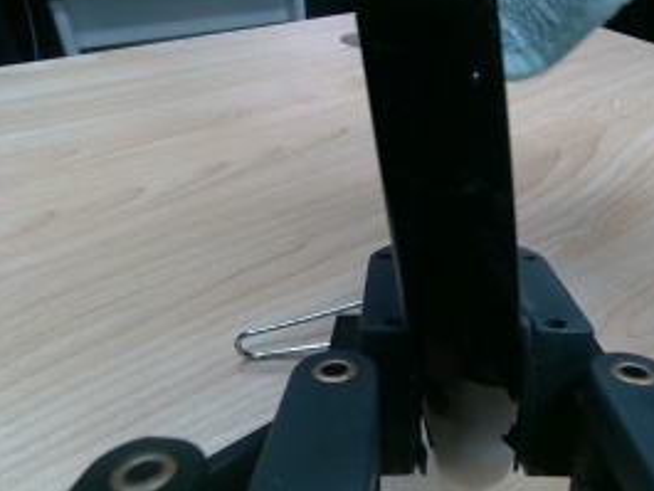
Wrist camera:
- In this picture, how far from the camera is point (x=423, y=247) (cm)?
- About 7.0 centimetres.
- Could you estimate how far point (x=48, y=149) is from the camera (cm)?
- About 34.7 centimetres.
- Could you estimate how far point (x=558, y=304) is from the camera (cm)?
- About 8.0 centimetres.
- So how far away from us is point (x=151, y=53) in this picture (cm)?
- About 48.4 centimetres.
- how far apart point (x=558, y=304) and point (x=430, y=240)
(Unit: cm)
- About 2.7 centimetres.
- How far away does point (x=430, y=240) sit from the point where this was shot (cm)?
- About 6.9 centimetres.
